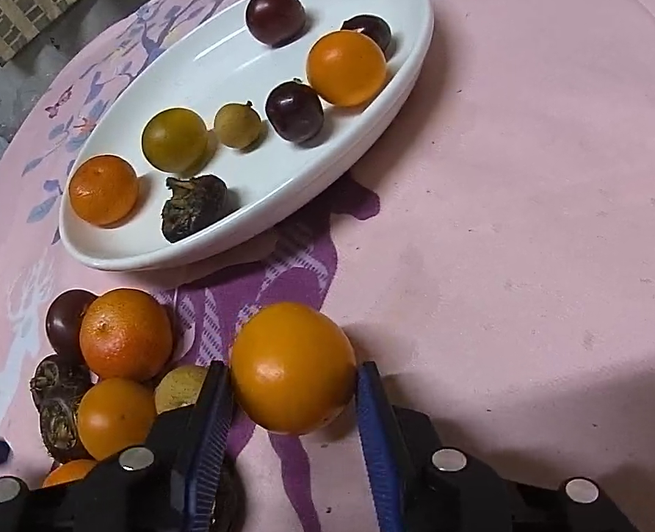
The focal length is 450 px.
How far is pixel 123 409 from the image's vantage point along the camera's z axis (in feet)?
0.482

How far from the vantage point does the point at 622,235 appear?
122 mm

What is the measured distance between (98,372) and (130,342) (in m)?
0.023

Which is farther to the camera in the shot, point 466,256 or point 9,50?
point 9,50

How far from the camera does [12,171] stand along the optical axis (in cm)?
49.0

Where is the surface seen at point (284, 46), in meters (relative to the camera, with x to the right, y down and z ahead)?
(-0.028, -0.153, 0.289)

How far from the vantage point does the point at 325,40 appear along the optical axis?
0.191 m

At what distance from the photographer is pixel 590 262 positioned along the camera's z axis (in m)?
0.125

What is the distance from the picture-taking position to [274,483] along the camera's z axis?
13.8 cm

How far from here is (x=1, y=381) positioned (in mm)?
254

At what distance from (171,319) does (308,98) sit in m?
0.120

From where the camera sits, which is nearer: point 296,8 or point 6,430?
point 6,430

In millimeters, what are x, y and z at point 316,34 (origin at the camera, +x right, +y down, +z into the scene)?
(-5, -155, 275)

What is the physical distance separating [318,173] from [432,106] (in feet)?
0.236

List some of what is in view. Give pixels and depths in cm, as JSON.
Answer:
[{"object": "plate", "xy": [410, 69], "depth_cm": 16.5}, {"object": "orange", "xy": [292, 368], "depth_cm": 11.2}]

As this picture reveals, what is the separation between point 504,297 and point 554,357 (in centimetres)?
2.6

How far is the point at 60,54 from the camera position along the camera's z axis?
1.111 m

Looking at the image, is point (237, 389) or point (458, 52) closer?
point (237, 389)
